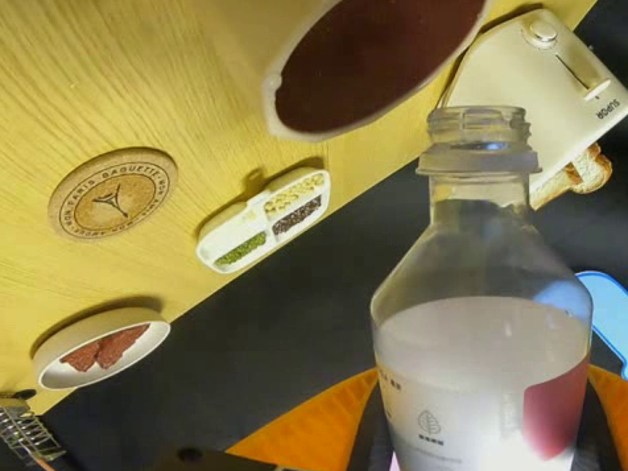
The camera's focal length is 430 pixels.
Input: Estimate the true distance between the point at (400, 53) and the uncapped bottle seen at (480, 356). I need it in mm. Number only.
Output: 115
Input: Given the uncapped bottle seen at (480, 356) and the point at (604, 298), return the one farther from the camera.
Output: point at (604, 298)
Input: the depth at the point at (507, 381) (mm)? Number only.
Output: 87
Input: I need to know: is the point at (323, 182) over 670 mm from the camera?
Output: No.
